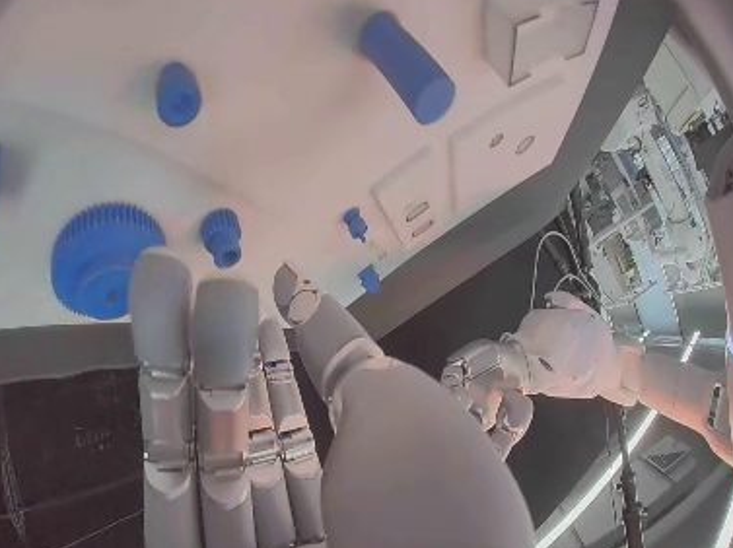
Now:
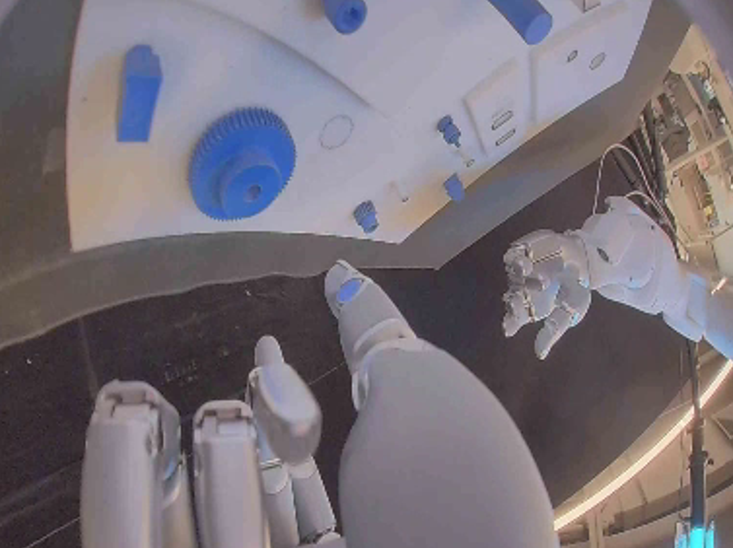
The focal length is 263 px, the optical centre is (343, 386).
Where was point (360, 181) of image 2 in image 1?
[259, 276]
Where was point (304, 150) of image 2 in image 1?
[183, 246]
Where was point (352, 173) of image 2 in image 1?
[246, 269]
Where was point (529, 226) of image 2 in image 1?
[452, 310]
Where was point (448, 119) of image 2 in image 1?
[354, 211]
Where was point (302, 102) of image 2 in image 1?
[172, 196]
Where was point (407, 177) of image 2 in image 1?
[312, 271]
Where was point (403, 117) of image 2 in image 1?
[299, 211]
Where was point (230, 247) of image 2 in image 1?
[115, 338]
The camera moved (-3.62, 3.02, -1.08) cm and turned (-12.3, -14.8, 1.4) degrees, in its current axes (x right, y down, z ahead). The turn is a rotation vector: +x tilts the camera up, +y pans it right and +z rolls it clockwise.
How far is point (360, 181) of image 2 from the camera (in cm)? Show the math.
In image 1: (259, 276)
Lens distortion: too large to triangulate
Depth by eye ≈ 20.3 cm
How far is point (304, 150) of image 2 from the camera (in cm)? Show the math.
In image 1: (183, 246)
Lens distortion: too large to triangulate
Depth by eye ≈ 14.3 cm
